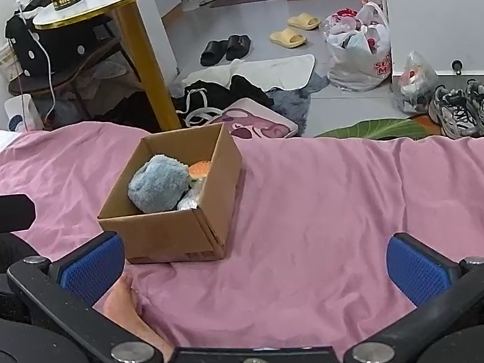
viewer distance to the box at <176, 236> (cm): 45.6
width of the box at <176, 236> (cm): 17.0
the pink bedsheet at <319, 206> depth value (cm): 52.0
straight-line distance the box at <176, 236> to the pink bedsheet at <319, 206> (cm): 18.7
